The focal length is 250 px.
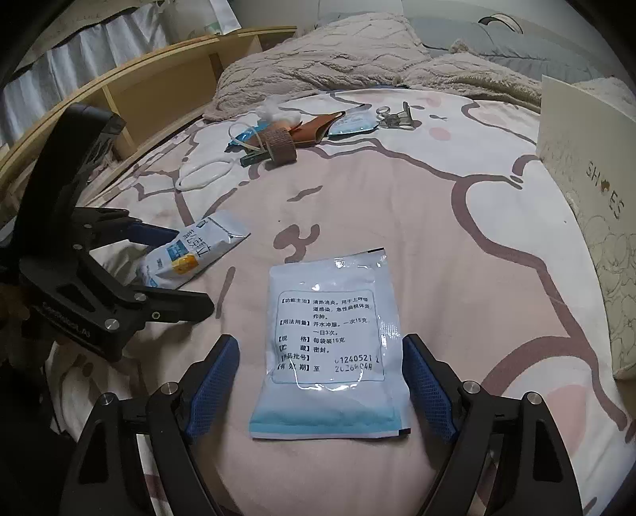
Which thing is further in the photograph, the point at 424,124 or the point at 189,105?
the point at 189,105

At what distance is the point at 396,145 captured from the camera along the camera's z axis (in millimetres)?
228

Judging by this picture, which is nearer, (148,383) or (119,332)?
(119,332)

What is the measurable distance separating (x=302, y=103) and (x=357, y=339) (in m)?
0.503

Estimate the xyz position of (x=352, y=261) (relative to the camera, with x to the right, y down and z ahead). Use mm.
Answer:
(18, -6, 136)

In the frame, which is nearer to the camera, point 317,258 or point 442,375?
point 442,375

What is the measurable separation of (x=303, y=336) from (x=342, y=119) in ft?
1.021

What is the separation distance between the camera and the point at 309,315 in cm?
11.3

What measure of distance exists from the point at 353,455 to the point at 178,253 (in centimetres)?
16.8

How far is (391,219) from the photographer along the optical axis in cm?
15.3

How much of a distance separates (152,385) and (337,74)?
679 millimetres

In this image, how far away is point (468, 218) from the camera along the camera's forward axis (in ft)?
0.462

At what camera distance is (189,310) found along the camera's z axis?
0.122 metres

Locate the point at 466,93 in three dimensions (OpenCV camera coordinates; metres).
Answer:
(0.282, -0.346, 0.312)

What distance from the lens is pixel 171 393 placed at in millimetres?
64

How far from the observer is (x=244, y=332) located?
0.119 metres

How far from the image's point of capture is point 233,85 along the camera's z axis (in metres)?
0.438
